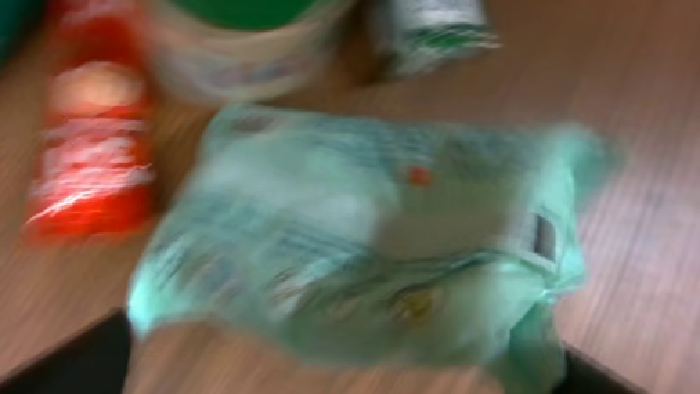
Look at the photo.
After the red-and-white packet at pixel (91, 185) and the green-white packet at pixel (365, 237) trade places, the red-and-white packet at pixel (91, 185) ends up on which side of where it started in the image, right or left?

right

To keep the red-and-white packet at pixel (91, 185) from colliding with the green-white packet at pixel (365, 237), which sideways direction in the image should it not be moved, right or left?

right

